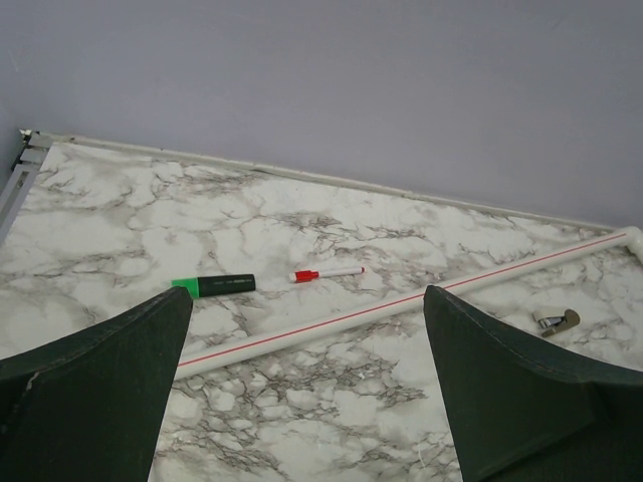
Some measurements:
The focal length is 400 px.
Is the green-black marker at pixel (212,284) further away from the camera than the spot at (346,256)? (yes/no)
No

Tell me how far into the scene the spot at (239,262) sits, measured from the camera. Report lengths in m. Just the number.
0.542

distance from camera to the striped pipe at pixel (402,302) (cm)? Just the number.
54.8

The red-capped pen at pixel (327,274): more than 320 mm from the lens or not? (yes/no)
Yes

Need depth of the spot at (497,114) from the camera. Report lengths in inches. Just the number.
21.5

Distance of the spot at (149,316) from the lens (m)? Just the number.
0.116

